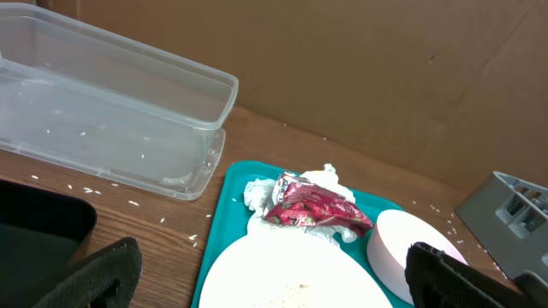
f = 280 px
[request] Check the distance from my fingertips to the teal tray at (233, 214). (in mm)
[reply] Distance is 244 millimetres.
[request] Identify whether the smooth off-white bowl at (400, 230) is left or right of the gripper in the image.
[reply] I'd say right.
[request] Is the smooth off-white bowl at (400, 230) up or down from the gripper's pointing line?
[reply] You'd move down.
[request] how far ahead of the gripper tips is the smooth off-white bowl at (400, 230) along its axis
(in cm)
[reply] Looks like 19.0 centimetres.
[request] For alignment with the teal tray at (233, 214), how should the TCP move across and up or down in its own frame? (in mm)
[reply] The gripper should go 50 millimetres left and 137 millimetres down.
